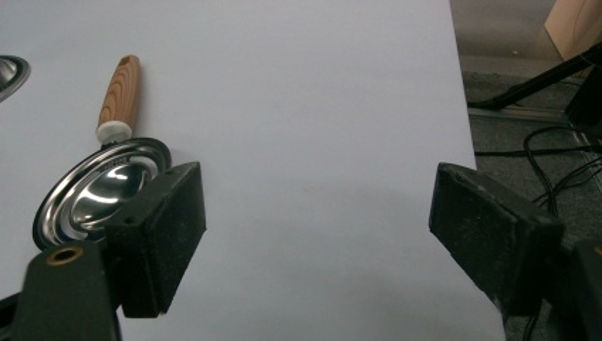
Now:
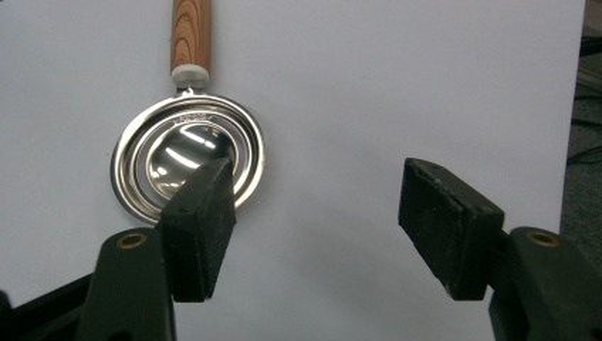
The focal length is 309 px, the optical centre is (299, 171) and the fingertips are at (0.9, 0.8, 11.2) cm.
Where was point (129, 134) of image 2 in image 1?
[57, 189]
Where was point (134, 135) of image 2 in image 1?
[61, 189]
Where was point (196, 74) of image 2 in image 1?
[119, 128]
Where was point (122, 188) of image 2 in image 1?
[47, 234]
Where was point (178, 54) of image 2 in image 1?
[102, 118]
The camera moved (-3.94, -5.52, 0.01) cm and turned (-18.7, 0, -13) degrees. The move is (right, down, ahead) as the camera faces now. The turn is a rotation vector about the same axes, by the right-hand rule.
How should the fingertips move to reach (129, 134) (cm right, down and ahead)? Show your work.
Same point in image 1: (57, 189)
Lens distortion: small
Corrected for the turn = (57, 189) rotated by (18.7, 0, 13) degrees = (55, 27)
Disparity in y = 27 - 134 = -107 px
Pixels from centre = 27 - 171 = -144 px
Depth = (focal length * move down - pixels from centre * move ahead) / disparity = (309 * (-5.52) - (-144) * 0.01) / (-107) = (-1705.68 - (-1.44)) / (-107) = -1704.24 / (-107) = 15.9 cm
Right of the camera = (x - centre x) * depth / focal length = (129 - 299) * 15.9 / 309 = -8.7 cm
Down from the camera = (y - centre y) * depth / focal length = (134 - 171) * 15.9 / 309 = -1.9 cm
From the fingertips = (right, down, depth) - fingertips = (-8.7, -1.9, 15.9) - (0.9, 0.8, 11.2) = (-9.6, -2.7, 4.7) cm
Between the fingers? no
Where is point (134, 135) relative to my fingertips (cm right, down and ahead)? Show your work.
Same point in image 1: (61, 189)
Lens distortion: small
Corrected for the turn = (61, 189) rotated by (18.7, 0, 13) degrees = (59, 28)
Disparity in y = 28 - 135 = -107 px
Pixels from centre = 28 - 171 = -143 px
Depth = (focal length * move down - pixels from centre * move ahead) / disparity = (309 * (-5.52) - (-143) * 0.01) / (-107) = (-1705.68 - (-1.43)) / (-107) = -1704.25 / (-107) = 15.9 cm
Right of the camera = (x - centre x) * depth / focal length = (134 - 299) * 15.9 / 309 = -8.5 cm
Down from the camera = (y - centre y) * depth / focal length = (135 - 171) * 15.9 / 309 = -1.9 cm
From the fingertips = (right, down, depth) - fingertips = (-8.5, -1.9, 15.9) - (0.9, 0.8, 11.2) = (-9.4, -2.7, 4.7) cm
Between the fingers? no
